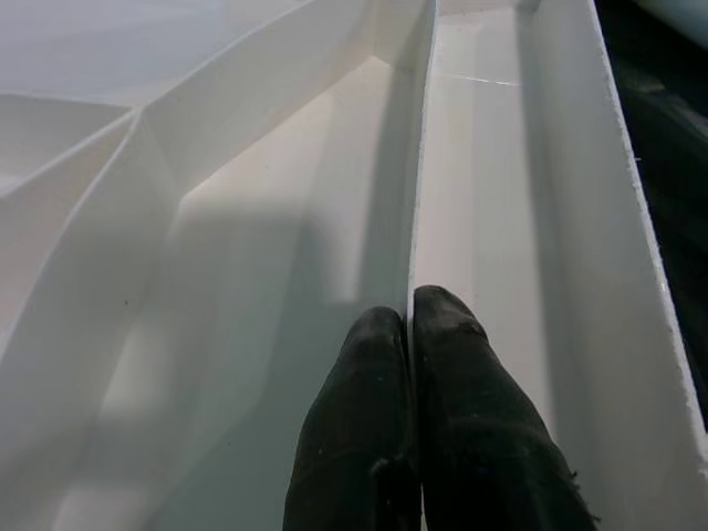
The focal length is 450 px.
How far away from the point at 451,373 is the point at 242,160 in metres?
0.120

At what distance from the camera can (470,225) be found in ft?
0.469

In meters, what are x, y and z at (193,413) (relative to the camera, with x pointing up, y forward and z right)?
(-0.038, 0.113, -0.042)

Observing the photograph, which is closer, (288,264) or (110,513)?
(110,513)

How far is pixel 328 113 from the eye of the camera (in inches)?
6.80

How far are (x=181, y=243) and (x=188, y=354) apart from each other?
39 millimetres

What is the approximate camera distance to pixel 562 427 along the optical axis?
0.106 metres

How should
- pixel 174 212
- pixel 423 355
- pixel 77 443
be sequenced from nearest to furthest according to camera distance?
pixel 423 355 < pixel 77 443 < pixel 174 212

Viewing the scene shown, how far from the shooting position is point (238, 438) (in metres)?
0.108

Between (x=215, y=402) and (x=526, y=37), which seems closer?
(x=215, y=402)

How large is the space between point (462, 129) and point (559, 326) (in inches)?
3.24

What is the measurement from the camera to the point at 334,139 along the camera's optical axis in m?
0.166

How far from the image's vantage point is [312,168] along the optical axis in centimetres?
15.8

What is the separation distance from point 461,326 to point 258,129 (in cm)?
11.8

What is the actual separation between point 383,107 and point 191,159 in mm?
74

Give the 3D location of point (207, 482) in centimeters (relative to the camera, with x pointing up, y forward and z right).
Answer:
(-5.0, 10.1, -3.4)

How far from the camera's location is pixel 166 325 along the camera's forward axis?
126 mm

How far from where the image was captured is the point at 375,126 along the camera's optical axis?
16.8cm

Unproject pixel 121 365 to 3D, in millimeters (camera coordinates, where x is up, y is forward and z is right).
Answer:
(-27, 118, -63)

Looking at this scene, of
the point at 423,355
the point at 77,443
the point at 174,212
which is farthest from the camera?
the point at 174,212

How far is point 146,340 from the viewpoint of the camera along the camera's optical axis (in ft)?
0.403

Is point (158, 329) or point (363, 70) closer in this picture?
point (158, 329)
